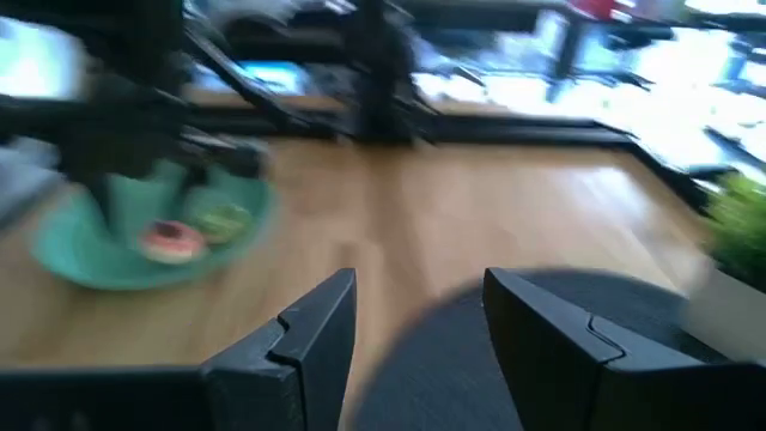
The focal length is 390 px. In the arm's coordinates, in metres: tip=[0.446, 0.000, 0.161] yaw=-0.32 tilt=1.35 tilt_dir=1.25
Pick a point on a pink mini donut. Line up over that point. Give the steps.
Pink mini donut: pixel (171, 241)
Spot straight below the gripper: below the picture
Offset right in the picture ≈ -0.189 m
Offset up in the picture ≈ 0.177 m
Picture right, in the arm's axes = (cos(yaw), sin(yaw)) = (cos(-0.32), sin(-0.32)) = (0.949, -0.315)
Picture up, in the arm's axes = (-sin(yaw), cos(yaw)) = (0.315, 0.949)
Move = offset right × picture right + offset up × picture up = -0.189 × (0.949, -0.315) + 0.177 × (0.315, 0.949) = (-0.124, 0.228) m
New position = tip + move = (0.446, 0.000) + (-0.124, 0.228) = (0.322, 0.228) m
Length of the move = √((-0.124)² + 0.228²) = 0.260 m
Already lined up (within 0.02 m)? 0.260 ≥ 0.02, so no
